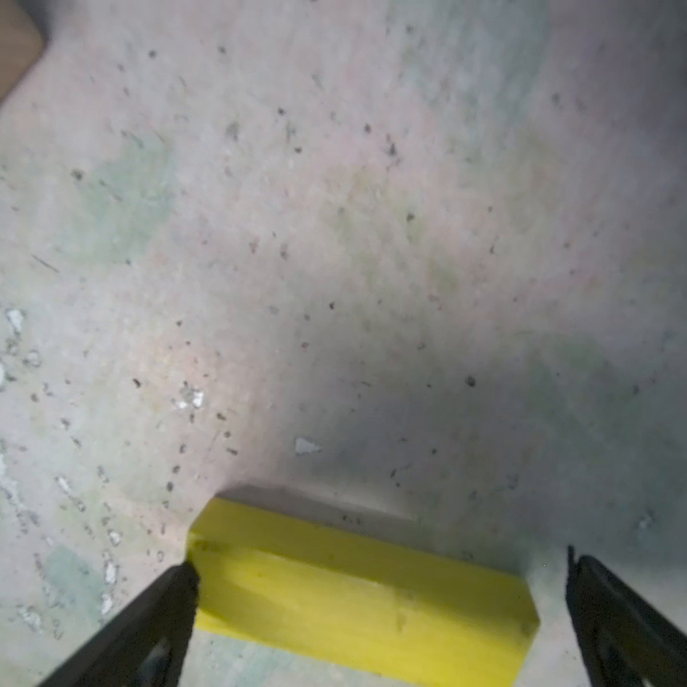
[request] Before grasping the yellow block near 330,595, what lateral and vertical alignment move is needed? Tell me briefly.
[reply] Move 1.1 centimeters to the left and 0.4 centimeters down.
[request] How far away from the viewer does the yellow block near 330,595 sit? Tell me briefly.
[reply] Approximately 9.5 centimeters.
